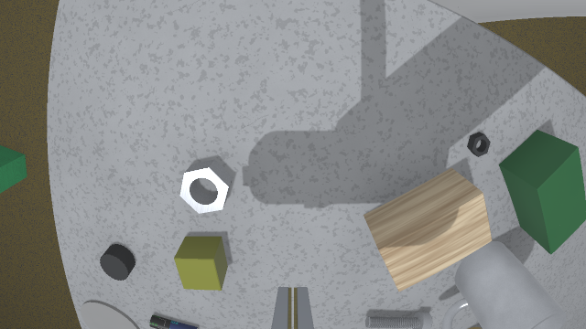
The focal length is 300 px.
When the battery at (168, 323) and the cube at (201, 263) are compared by camera distance, the farther is the battery.
When the block at (429, 228) and the nut at (200, 196) are compared by camera distance, the farther is the nut.
When the bolt at (401, 322) and the spot at (439, 94) are compared by camera distance, the farther is the bolt at (401, 322).
When the cap at (117, 261) and the spot at (8, 107) are compared by camera distance, the farther is the spot at (8, 107).
When the spot at (228, 50) and the spot at (93, 260) are compared by camera distance, the farther is the spot at (93, 260).
